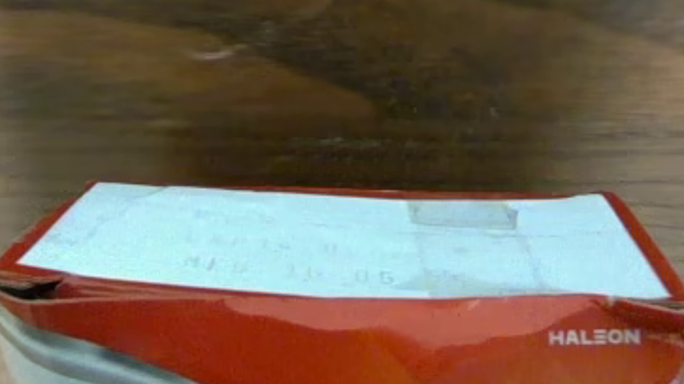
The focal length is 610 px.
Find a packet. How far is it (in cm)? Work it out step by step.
Position in the image: (349, 383)
Edge pixels: (14, 378), (681, 378)
Size in the image = 681 - 14 = 667 px
True size ≈ 6.7 cm
Depth = focal length · true size / size in the image = 610 · 6.7 / 667 = 6.1 cm
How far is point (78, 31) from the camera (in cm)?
9.0
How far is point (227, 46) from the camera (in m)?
0.09
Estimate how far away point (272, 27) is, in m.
0.09
